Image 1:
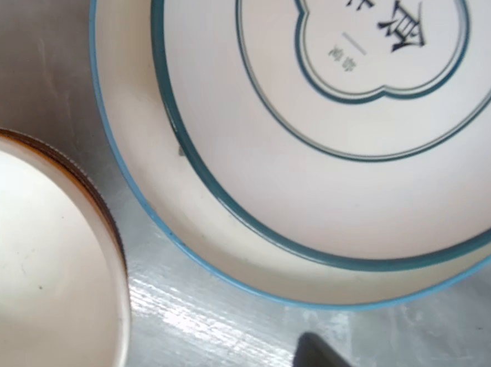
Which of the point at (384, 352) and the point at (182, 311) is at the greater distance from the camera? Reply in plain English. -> In this photo, of the point at (384, 352) and the point at (182, 311), the more distant one is the point at (384, 352).
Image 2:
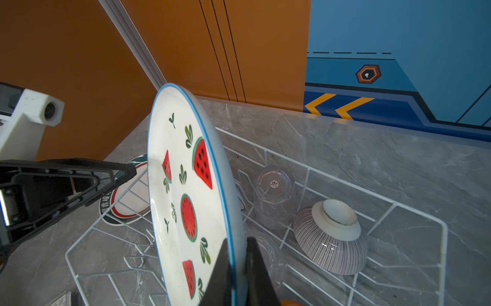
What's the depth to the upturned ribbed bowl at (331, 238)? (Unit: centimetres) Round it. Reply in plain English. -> The upturned ribbed bowl at (331, 238) appears at a camera distance of 24 cm.
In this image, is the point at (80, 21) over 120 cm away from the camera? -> No.
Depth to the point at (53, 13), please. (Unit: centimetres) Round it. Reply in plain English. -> Looking through the camera, the point at (53, 13) is about 47 cm away.
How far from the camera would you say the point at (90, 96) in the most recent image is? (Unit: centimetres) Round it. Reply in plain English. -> Measured from the camera, the point at (90, 96) in the most recent image is 58 cm away.
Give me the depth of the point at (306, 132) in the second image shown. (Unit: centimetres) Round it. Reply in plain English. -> From where the picture was taken, the point at (306, 132) in the second image shown is about 47 cm away.
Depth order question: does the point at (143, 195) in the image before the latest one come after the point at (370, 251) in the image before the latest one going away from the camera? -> No.
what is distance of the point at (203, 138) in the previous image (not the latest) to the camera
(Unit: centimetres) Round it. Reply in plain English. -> The range from the camera to the point at (203, 138) in the previous image (not the latest) is 14 cm.
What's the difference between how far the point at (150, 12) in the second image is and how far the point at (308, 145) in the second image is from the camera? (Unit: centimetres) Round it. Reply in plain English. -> The depth of the point at (150, 12) in the second image exceeds that of the point at (308, 145) in the second image by 10 cm.
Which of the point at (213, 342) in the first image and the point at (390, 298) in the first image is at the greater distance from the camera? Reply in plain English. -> Of the point at (213, 342) in the first image and the point at (390, 298) in the first image, the camera is farther from the point at (213, 342) in the first image.
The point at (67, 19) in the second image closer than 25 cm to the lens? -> No.
